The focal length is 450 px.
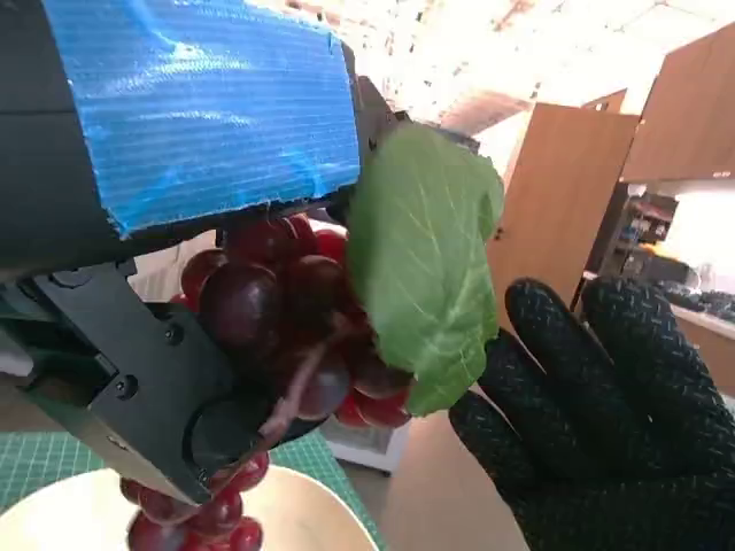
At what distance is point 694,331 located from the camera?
2.198m

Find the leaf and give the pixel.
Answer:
(425,264)

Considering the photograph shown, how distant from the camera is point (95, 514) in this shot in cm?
28.7

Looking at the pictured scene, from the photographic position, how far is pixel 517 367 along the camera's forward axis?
155 millimetres

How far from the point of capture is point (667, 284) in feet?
8.892

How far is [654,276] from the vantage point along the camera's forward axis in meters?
2.839

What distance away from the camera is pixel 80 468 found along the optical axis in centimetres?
37.3

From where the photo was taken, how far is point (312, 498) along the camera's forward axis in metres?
0.347

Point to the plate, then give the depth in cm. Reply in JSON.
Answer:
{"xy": [288, 510], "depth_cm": 34.6}
